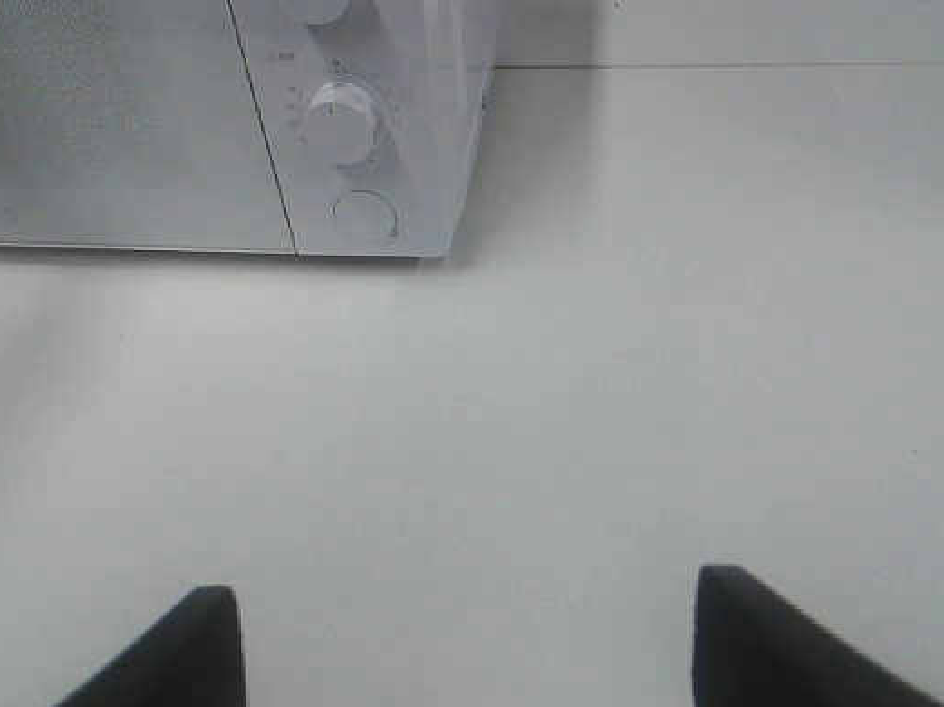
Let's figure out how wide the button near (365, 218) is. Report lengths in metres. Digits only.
0.034
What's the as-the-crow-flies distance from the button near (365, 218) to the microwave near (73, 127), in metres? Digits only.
0.158
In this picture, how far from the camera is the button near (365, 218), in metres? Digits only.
0.501
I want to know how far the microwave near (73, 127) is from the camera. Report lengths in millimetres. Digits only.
481
